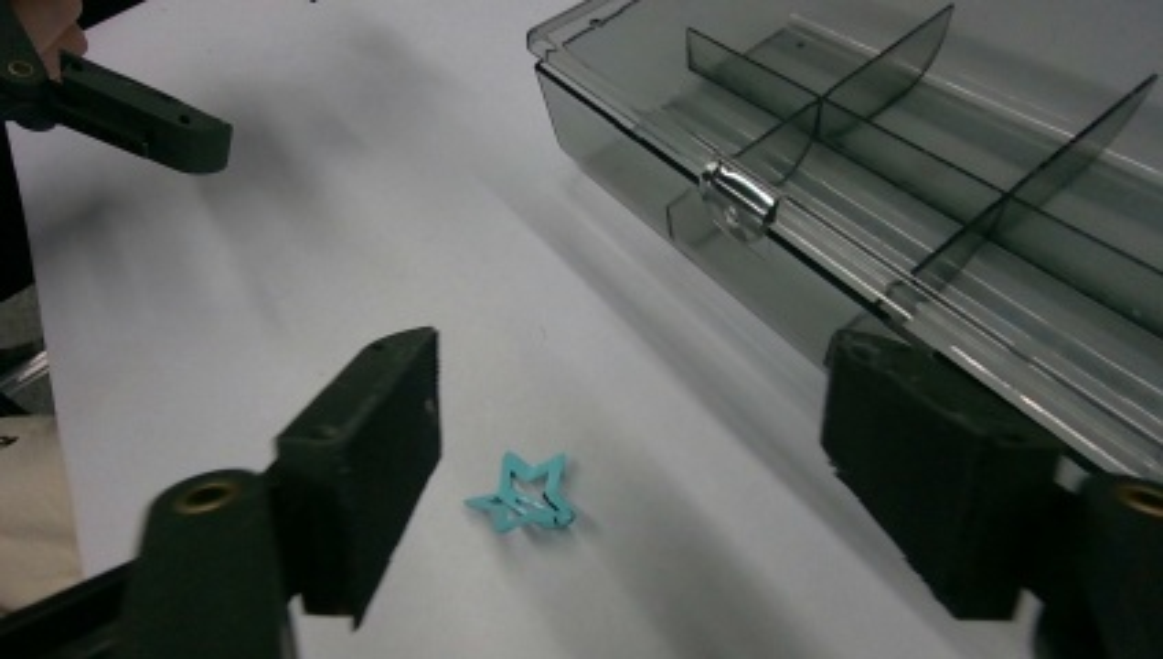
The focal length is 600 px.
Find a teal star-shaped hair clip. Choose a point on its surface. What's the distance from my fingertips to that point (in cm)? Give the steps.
Where the fingertips would meet: pixel (627, 363), depth ≈ 11.2 cm
Teal star-shaped hair clip: pixel (514, 509), depth ≈ 15.6 cm
Ahead = object depth − fingertip depth = 15.6 − 11.2 = 4.4 cm
Right of the fingertips ≈ -2.6 cm
Down from the fingertips ≈ 4.1 cm
Distance = √(ahead² + right² + down²) = √(4.4² + (-2.6)² + 4.1²) = 6.6 cm
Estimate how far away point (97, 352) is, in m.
0.22
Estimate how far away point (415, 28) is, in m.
0.30
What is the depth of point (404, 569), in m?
0.15
